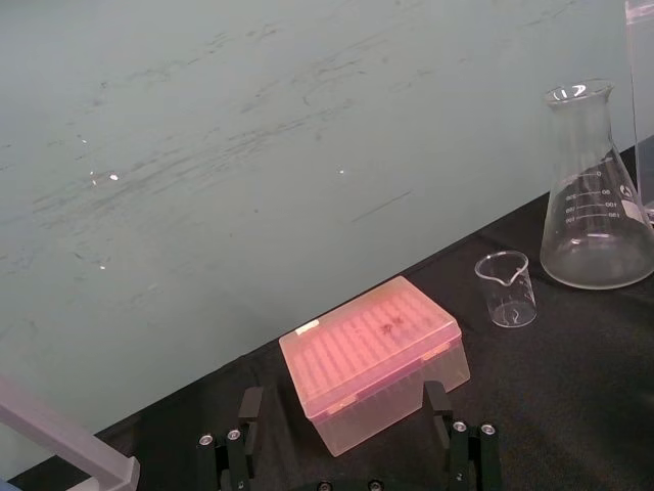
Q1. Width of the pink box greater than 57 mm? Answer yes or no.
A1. Yes.

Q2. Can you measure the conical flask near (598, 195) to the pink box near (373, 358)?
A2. 203 mm.

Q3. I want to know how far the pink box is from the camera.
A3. 273 mm.

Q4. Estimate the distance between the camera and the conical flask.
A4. 295 mm.

